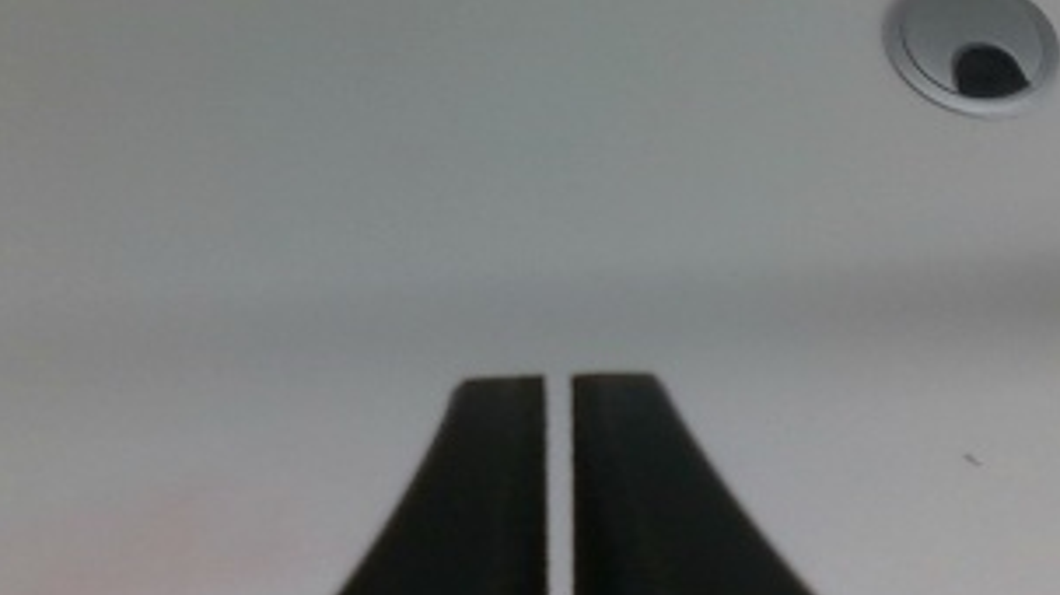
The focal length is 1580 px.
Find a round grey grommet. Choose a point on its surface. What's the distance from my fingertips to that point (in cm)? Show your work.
Where the fingertips would meet: pixel (590, 502), depth ≈ 11.9 cm
Round grey grommet: pixel (970, 29), depth ≈ 52.9 cm
Forward = object depth - fingertip depth = 52.9 - 11.9 = 41.0 cm
Right of the fingertips ≈ 15.2 cm
Down from the fingertips ≈ -4.7 cm
Total distance = sqrt(forward^2 + right^2 + down^2) = sqrt(41.0^2 + 15.2^2 + (-4.7)^2) = 44.0 cm
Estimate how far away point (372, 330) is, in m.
0.46
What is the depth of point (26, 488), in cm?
42.7
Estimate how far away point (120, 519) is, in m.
0.42
